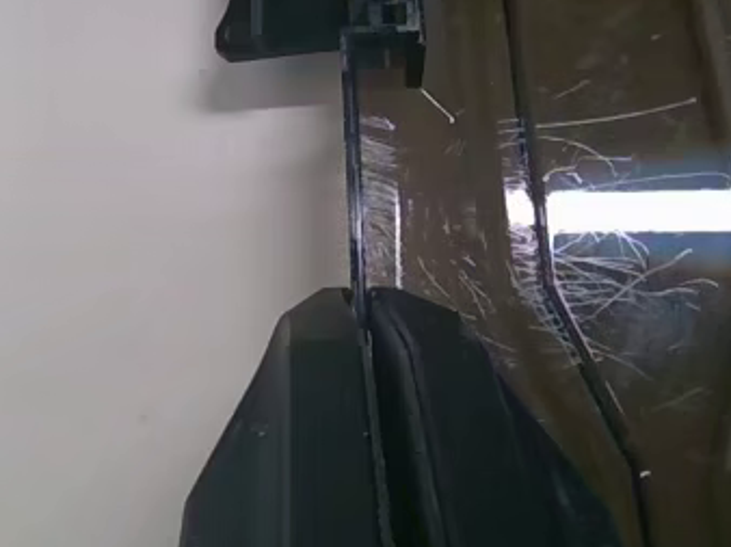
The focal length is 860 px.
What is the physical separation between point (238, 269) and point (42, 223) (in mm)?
33

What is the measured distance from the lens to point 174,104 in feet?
0.438

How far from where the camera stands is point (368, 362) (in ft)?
0.257

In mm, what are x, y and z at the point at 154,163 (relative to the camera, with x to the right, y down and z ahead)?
(-33, -17, 131)

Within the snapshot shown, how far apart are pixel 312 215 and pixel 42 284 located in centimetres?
4.2

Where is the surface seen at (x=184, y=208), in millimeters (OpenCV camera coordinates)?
(-27, -10, 128)

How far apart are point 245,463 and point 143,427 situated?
0.177 ft

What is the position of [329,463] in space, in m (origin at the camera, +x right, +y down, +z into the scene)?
(-0.003, 0.015, 0.067)

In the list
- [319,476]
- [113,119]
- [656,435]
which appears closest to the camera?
[319,476]

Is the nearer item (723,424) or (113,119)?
(723,424)

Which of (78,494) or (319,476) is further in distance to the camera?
(78,494)

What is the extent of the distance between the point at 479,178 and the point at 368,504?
0.064 m

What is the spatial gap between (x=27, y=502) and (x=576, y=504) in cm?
8.0

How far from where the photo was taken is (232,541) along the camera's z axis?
0.062 metres

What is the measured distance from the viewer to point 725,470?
105mm

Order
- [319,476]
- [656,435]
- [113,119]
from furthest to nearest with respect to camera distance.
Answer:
[113,119], [656,435], [319,476]

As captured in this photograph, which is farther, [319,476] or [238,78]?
[238,78]

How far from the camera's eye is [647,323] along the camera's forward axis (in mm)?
112

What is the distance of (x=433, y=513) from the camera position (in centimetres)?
6.4

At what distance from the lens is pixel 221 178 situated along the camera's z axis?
128 millimetres

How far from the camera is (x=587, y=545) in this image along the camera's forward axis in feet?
0.209

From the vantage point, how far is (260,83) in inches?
5.23

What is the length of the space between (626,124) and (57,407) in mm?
89
